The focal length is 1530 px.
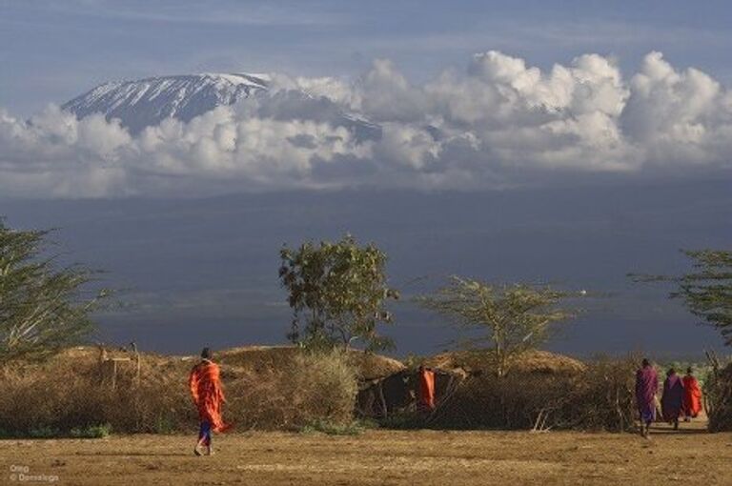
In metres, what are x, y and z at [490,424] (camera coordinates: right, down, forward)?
(2.93, 4.28, 36.09)

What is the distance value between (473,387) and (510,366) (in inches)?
152

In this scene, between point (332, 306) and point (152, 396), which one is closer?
point (152, 396)

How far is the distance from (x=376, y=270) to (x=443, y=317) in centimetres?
809

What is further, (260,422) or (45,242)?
(45,242)

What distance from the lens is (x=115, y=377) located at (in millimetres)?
33719

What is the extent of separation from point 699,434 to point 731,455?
6741 millimetres

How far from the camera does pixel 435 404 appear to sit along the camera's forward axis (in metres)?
36.9

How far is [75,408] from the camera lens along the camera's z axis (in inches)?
1299

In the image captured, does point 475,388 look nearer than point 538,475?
No

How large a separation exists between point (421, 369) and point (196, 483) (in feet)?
51.2

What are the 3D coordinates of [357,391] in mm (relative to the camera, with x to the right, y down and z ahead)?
(-193, 3539, 36594)

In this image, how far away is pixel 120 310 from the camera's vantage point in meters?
42.8

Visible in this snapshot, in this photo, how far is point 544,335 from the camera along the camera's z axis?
4116 cm

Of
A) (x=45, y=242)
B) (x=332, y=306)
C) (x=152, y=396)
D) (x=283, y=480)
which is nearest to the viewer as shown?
(x=283, y=480)

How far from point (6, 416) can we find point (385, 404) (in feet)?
31.2

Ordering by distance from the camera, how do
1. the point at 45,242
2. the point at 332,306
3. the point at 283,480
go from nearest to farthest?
the point at 283,480 < the point at 45,242 < the point at 332,306

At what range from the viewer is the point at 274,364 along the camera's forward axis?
4012 cm

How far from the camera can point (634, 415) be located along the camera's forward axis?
35.0m

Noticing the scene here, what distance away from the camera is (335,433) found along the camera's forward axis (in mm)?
32781

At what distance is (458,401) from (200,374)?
11.7 metres

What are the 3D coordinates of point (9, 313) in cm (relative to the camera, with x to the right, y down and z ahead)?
(-919, 183, 3944)

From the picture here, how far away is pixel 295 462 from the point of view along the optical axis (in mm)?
25188
